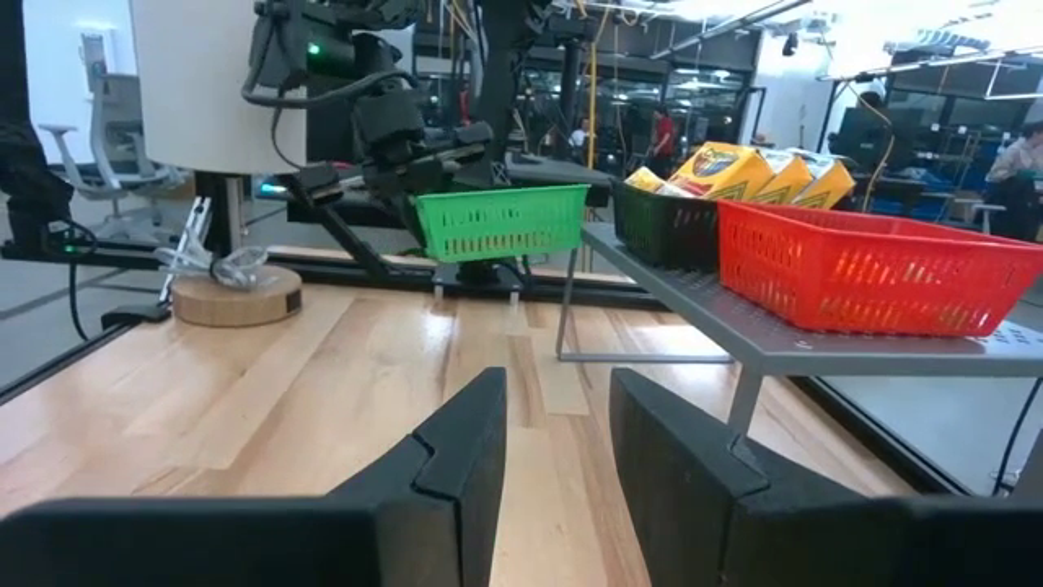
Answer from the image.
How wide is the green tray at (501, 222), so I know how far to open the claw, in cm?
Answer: Probably around 6.0 cm.
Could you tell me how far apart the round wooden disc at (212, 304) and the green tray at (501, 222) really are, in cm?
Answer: It's about 33.6 cm.
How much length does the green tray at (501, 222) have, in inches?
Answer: I make the green tray at (501, 222) about 5.7 in.
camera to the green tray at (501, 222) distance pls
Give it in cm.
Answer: I'd estimate 47.7 cm.
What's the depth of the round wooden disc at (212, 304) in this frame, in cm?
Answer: About 56.9 cm from the camera.
